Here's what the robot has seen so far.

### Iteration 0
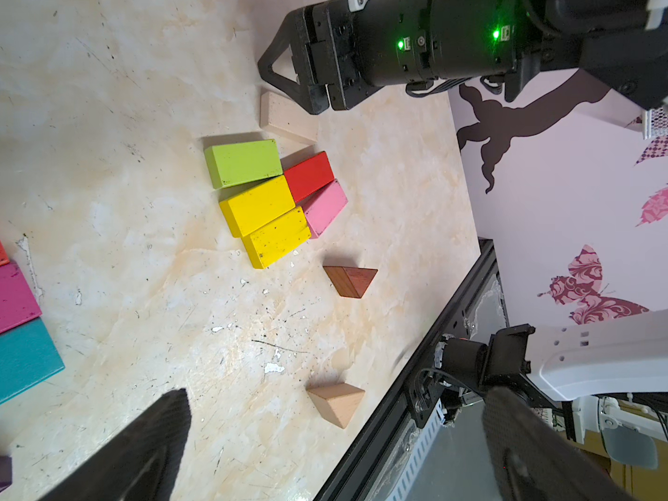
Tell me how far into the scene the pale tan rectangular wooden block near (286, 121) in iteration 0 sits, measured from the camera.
28.7 cm.

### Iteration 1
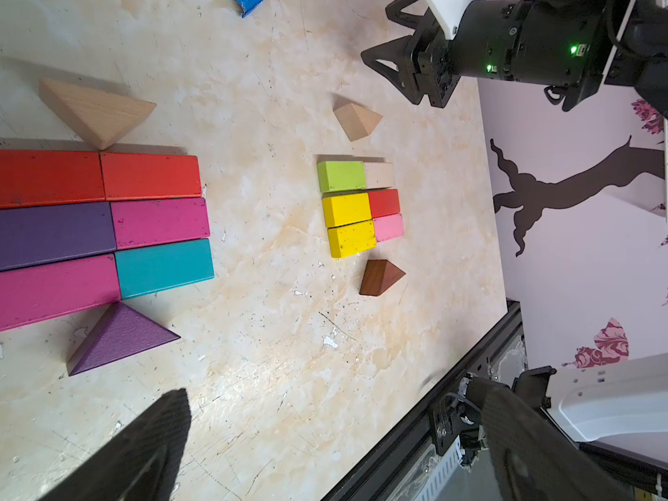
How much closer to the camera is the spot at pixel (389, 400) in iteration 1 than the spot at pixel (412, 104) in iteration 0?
7.2 cm.
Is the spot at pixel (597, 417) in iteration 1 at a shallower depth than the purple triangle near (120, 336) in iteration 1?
No.
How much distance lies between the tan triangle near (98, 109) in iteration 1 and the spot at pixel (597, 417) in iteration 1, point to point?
51.4 cm.
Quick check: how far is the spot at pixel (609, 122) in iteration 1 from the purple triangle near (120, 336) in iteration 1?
79.2 cm.
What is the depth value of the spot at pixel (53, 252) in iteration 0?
17.7 cm.
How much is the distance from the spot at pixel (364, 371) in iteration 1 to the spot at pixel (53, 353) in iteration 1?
28.3 cm.
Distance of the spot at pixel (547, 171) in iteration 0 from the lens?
59.0 cm.
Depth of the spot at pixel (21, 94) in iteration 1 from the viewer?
17.6 cm.
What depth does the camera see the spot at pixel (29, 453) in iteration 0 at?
17.2 cm.
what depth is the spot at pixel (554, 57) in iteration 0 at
16.3 cm.
